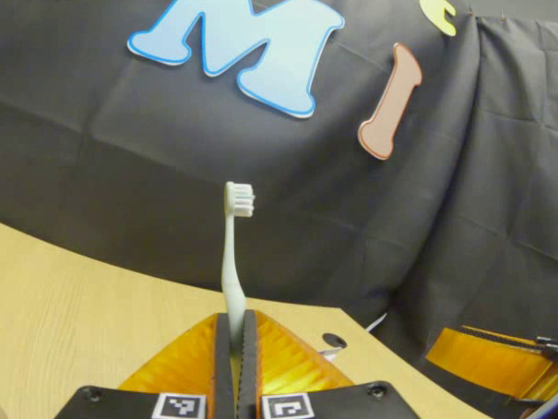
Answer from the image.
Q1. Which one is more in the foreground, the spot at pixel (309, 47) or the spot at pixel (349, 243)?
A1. the spot at pixel (309, 47)

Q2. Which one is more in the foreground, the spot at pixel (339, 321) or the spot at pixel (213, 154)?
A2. the spot at pixel (213, 154)

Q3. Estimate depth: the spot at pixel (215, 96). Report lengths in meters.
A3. about 0.524 m

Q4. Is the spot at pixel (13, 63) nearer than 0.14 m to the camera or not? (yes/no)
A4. no

